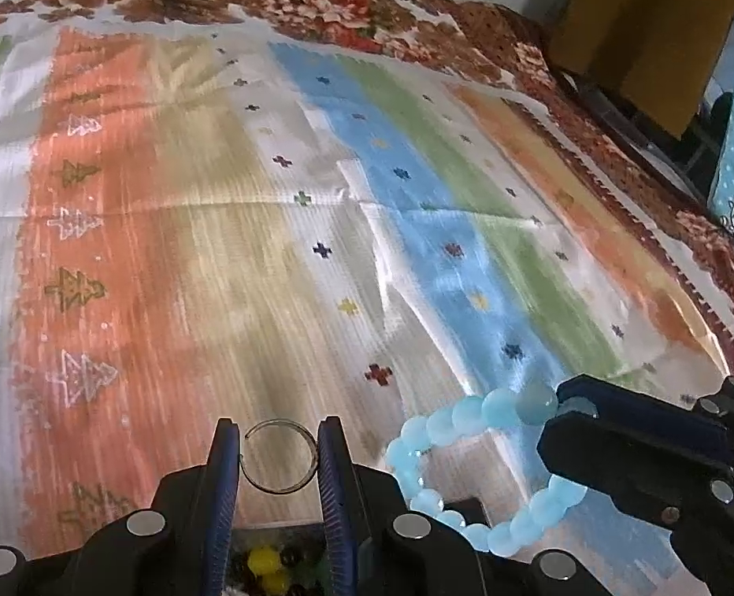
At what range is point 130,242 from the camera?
31.8cm

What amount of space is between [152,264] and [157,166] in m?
0.120

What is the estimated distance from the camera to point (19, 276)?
0.259 m

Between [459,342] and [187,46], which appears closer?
[459,342]

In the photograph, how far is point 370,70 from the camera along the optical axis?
740mm

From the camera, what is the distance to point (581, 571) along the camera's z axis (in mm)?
67

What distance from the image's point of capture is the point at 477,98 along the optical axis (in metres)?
0.874

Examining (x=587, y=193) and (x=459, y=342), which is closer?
(x=459, y=342)

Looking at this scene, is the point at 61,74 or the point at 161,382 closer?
the point at 161,382

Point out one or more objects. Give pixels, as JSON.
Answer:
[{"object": "thin silver ring", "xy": [278, 457]}]

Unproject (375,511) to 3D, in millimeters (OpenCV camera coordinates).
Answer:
(3, 39, 84)

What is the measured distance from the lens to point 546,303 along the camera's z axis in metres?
0.479

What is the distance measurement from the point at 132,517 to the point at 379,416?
242 mm

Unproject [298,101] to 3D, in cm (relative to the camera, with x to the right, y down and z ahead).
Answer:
(-7.5, -23.7, 54.8)

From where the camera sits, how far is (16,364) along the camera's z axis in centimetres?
22.0

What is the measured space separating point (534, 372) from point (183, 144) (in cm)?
37.7

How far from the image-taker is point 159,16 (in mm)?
613

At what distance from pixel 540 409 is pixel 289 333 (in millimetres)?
226
